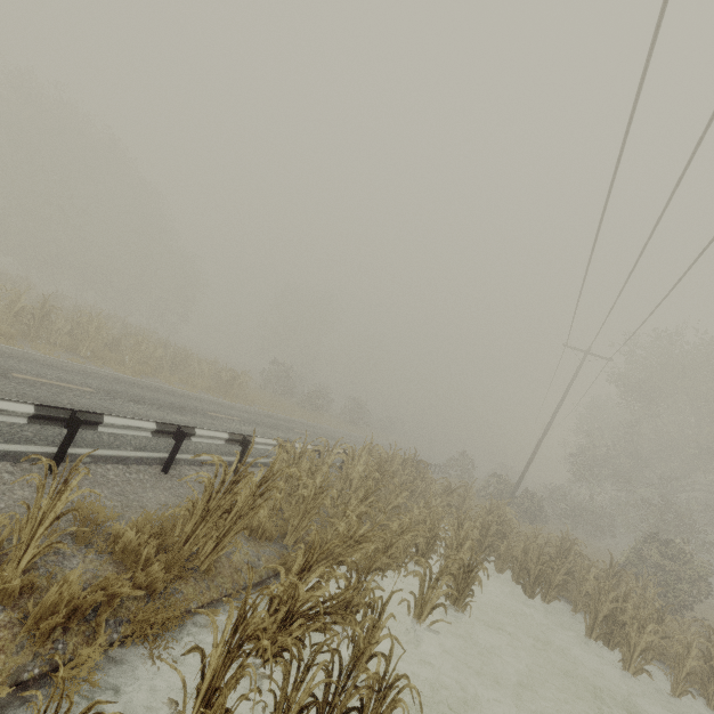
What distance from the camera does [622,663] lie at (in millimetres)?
8329

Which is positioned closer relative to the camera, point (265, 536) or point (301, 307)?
point (265, 536)

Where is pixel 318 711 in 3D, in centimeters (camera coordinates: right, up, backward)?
(-38, -350, -360)

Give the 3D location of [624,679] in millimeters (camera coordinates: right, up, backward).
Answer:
(6069, -7331, -8337)

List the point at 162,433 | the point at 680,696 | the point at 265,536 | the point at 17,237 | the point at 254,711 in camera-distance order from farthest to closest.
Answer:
1. the point at 17,237
2. the point at 680,696
3. the point at 162,433
4. the point at 265,536
5. the point at 254,711

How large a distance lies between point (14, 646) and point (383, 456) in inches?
416

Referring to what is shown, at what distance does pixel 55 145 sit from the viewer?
101 feet

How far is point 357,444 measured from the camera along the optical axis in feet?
81.1

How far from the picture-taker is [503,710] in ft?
19.8

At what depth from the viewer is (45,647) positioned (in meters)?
3.07

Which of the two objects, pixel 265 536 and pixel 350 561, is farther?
pixel 265 536

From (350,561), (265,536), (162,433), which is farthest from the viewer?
(162,433)

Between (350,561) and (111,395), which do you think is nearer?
(350,561)

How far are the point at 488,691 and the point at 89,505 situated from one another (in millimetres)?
7092

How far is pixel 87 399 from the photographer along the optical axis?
8.63 meters

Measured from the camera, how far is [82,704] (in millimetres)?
3057

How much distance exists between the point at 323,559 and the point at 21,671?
156 inches

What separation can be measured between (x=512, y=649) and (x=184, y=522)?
764cm

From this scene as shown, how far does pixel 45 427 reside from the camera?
6.36 m
